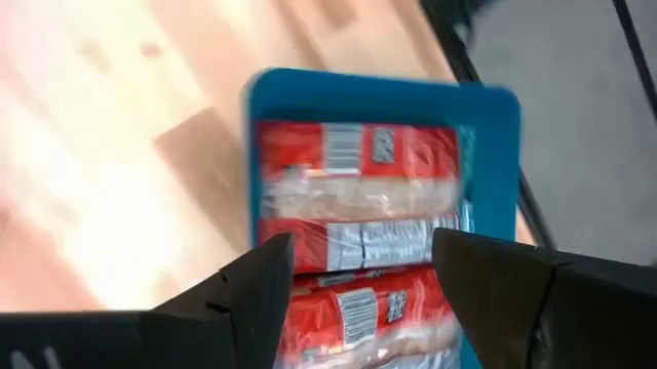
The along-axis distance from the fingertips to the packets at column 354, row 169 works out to 12 centimetres.
